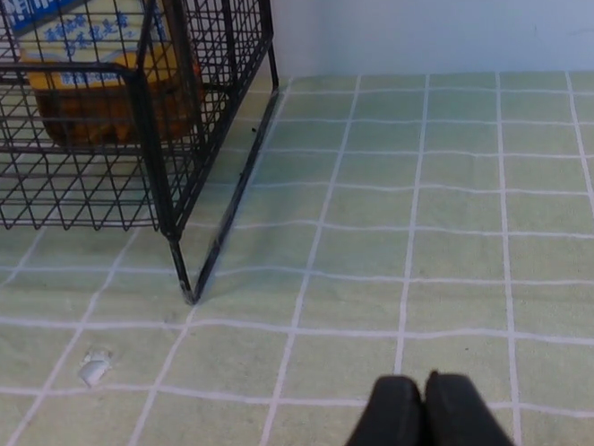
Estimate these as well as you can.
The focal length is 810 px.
What's the depth of the point at (166, 49) in this frame? (Unit: mm)
400 millimeters

Would you say the point at (543, 14) sits under 1200 millimeters away from the camera?
yep

Tell me the distance from the viewpoint to the point at (284, 363). (Unit: mm)
361 millimeters

Is the distance from the camera to the point at (303, 20) smaller than the distance from the camera to the point at (27, 326)?
nope

Checking: how far is the point at (288, 294) from my camera right now? (Unit: mm)
401 millimeters

Camera-to-point at (254, 111) range? (Unit: mm)
571 millimeters

What is the distance between the point at (288, 294) and the point at (543, 14), measured point to point? (Unit: mm)
301 millimeters

How long would a straight line from the point at (166, 49) to the point at (284, 363) be? (Unit: mm)
160 millimeters

